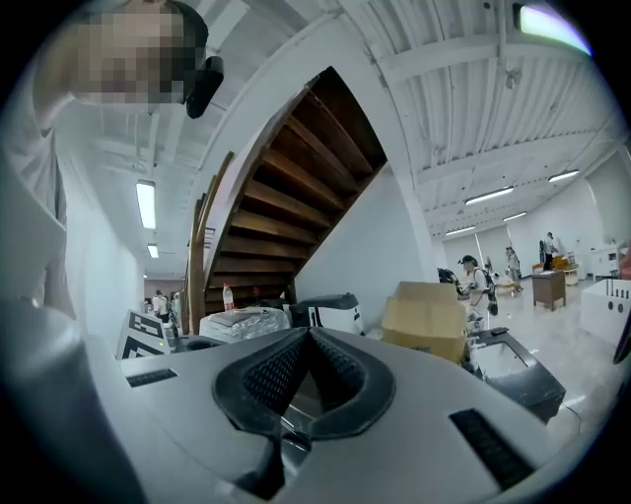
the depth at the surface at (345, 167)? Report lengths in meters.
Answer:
1.413 meters.
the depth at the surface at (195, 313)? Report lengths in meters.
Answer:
1.193 meters.
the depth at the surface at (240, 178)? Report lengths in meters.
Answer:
0.917 meters.
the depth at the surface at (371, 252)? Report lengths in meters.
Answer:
1.610 meters.
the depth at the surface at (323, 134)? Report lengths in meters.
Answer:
1.000 meters.
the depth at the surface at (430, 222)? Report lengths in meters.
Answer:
3.731 meters.
